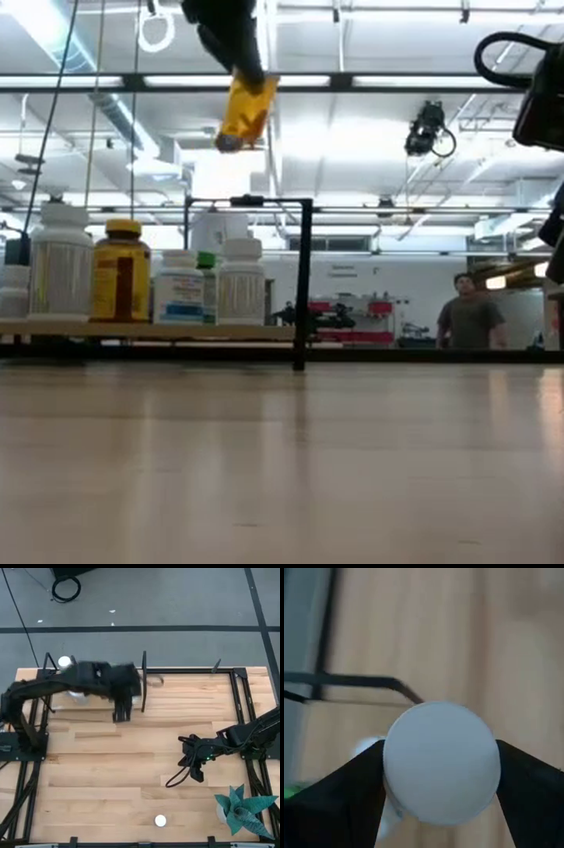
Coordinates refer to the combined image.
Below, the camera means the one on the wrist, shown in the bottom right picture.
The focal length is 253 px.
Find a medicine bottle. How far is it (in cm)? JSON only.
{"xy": [440, 772], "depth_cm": 8.8}
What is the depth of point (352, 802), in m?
0.06
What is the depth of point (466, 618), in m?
0.39
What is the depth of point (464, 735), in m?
0.09
